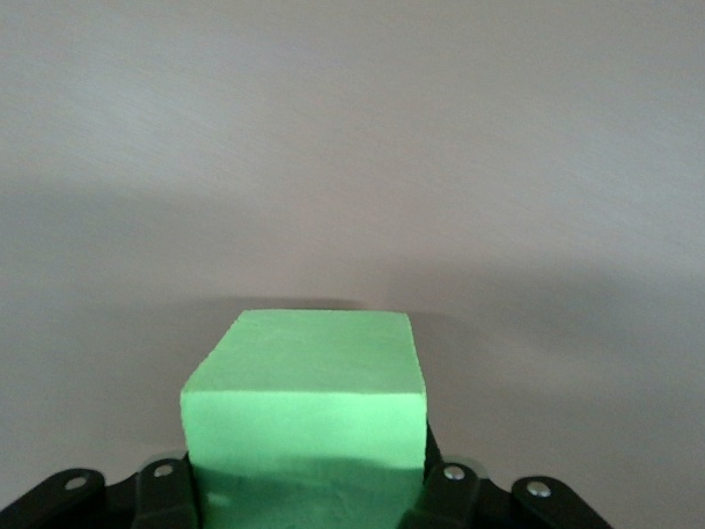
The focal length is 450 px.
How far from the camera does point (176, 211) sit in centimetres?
19.1

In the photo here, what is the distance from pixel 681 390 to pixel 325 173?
7.18 inches

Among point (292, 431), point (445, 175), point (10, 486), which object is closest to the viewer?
point (292, 431)

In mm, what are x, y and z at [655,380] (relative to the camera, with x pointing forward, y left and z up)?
(195, -134, -51)

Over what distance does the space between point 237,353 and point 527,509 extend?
0.082 meters

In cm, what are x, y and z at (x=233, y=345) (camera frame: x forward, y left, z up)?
(13.1, 3.5, -2.4)

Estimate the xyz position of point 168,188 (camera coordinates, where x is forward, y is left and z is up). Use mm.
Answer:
(190, 78, 32)

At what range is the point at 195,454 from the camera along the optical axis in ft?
0.357

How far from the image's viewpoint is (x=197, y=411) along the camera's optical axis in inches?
4.14

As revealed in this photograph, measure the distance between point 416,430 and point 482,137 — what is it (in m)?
0.125

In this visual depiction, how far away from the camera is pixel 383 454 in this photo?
10.8 cm

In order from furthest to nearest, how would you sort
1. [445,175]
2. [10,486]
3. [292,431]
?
[10,486]
[445,175]
[292,431]

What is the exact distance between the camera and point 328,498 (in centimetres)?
11.0

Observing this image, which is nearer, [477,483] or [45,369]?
[477,483]

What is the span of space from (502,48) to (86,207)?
0.608ft

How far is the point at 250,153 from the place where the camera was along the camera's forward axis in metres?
0.187

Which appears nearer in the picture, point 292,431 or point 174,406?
point 292,431

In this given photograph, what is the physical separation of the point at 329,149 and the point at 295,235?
0.038m

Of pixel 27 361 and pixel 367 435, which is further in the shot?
pixel 27 361

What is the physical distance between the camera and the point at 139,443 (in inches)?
8.07

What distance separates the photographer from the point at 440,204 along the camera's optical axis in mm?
187

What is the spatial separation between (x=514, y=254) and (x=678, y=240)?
69mm

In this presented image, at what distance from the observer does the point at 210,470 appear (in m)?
0.110
